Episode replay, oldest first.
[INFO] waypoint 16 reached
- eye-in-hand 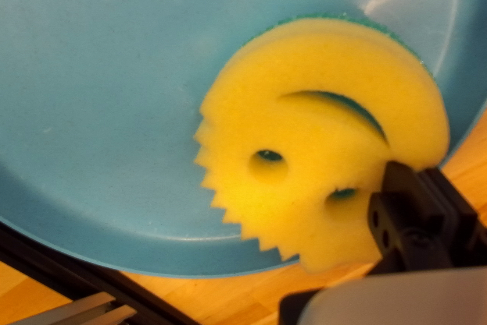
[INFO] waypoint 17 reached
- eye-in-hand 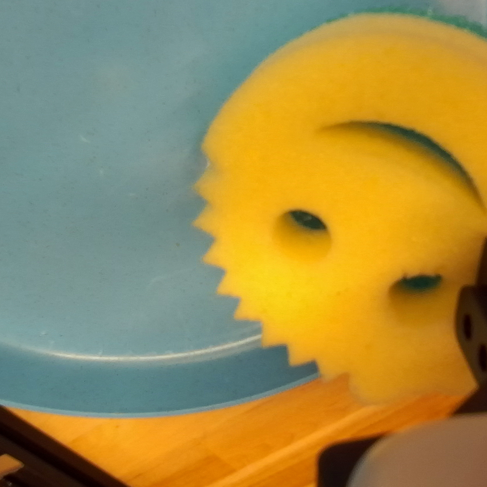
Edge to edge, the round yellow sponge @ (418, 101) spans 7.1 cm.
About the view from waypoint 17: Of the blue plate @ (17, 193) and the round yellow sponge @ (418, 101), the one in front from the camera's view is the round yellow sponge.
